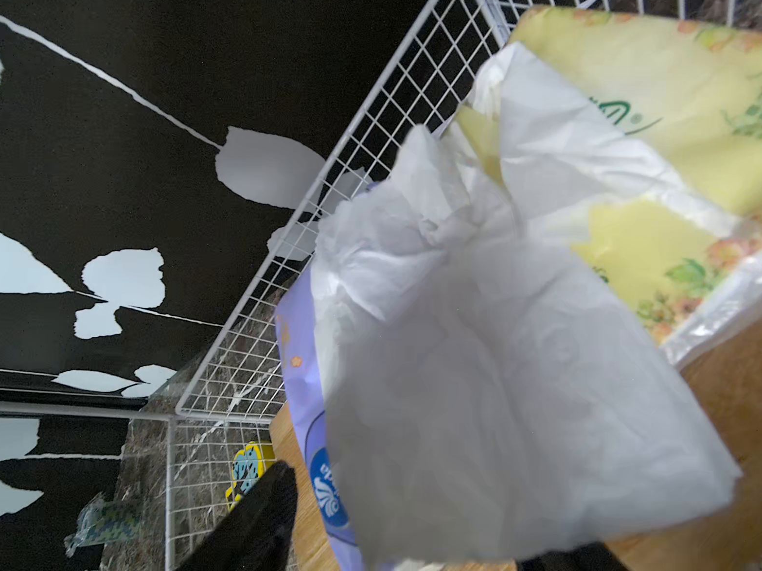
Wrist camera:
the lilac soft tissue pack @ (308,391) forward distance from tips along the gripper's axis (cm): 4.4
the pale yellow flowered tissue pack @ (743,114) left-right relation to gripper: right
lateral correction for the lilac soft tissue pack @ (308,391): left
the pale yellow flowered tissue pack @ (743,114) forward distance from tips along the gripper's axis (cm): 3.2
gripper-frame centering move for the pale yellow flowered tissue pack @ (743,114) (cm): right: 8.9, then up: 8.8
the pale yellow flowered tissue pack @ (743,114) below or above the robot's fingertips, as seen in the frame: above
